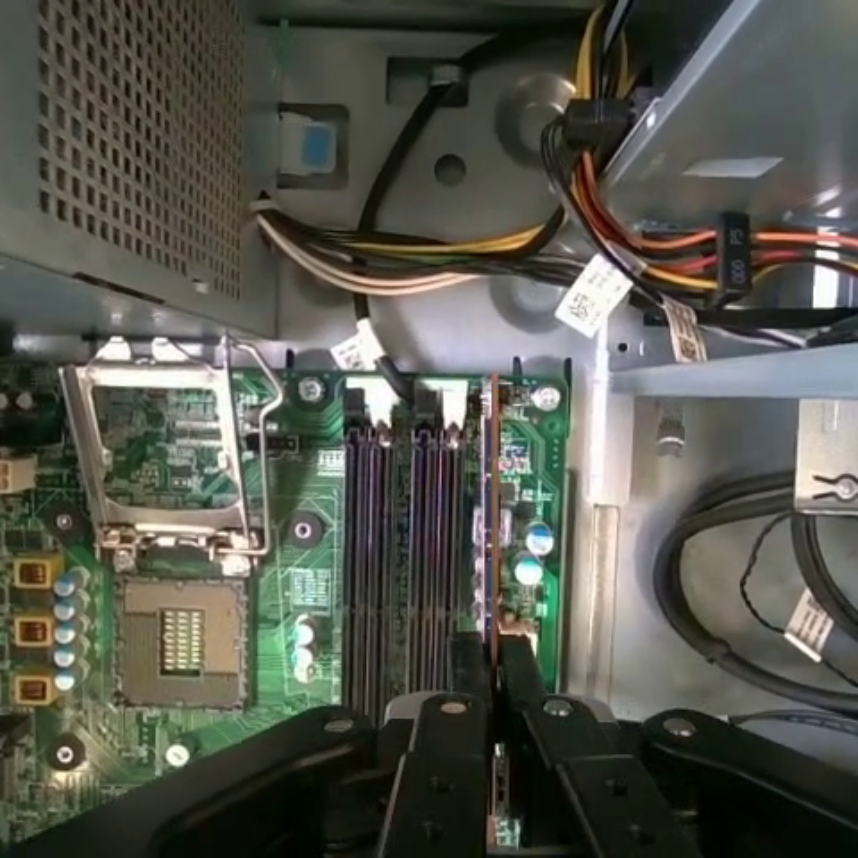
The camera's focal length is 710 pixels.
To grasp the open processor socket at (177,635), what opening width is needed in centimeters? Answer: Roughly 4.1 cm
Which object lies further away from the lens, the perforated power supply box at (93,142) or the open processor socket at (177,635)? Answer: The open processor socket
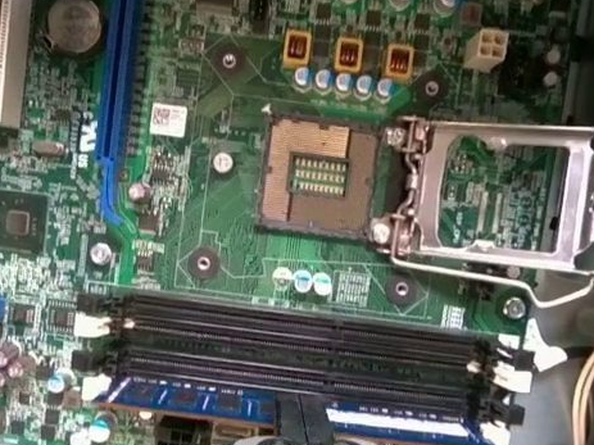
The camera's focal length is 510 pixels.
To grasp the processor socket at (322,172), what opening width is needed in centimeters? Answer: Roughly 4.0 cm
